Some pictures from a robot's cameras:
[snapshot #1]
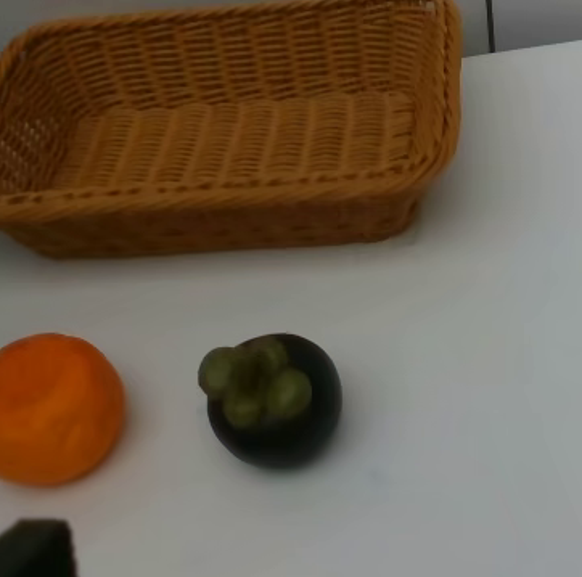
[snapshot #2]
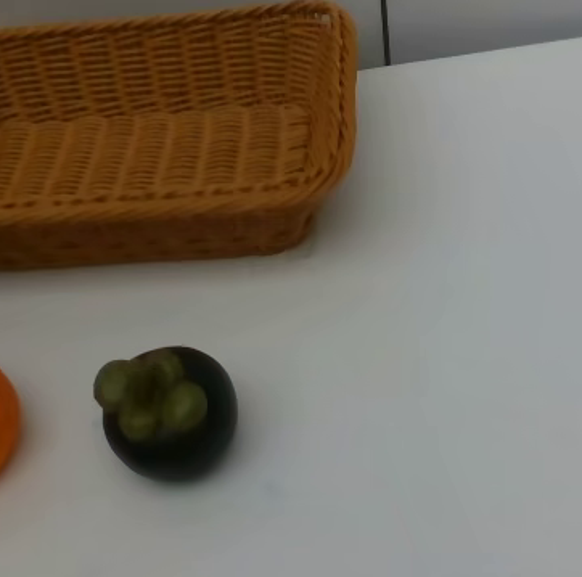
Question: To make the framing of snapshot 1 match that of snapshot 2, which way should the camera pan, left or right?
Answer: right

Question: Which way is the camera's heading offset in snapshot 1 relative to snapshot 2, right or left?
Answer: left

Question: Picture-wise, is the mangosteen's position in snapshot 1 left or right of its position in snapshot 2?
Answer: right

